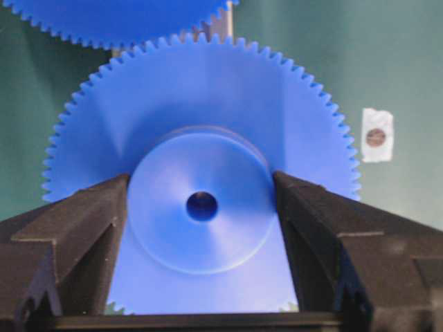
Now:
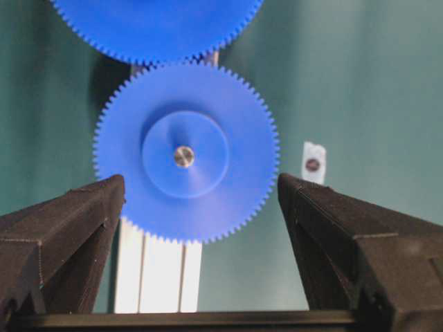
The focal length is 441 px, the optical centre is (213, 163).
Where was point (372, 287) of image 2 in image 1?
on the gripper
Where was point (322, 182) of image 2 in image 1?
[388, 158]
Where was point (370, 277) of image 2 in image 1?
on the gripper
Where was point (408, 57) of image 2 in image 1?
out of view
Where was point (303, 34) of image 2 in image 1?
out of view
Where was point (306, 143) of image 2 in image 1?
[365, 110]
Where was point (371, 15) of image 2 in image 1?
out of view
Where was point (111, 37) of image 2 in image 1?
[68, 19]
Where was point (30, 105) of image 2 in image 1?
out of view
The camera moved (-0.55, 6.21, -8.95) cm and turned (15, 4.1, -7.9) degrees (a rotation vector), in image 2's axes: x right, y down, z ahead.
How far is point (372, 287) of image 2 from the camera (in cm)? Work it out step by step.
Same point in image 1: it moves with the camera, so can't triangulate
Estimated depth ≈ 8.9 cm
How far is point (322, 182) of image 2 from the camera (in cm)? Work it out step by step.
Same point in image 1: (388, 158)
Lens distortion: small
Without the rotation = (388, 158) rotated by (-15, -4.1, 7.9) degrees = (349, 297)
Parallax in y = 297 − 182 = 115 px
Pixels from centre = 297 − 163 = 134 px
Depth = (focal length × move down − pixels from centre × move ahead) ÷ parallax = (441 × 6.21 − 134 × (-8.95)) ÷ 115 = (2738.61 − (-1199.3)) ÷ 115 = 3937.91 ÷ 115 = 34.2 cm
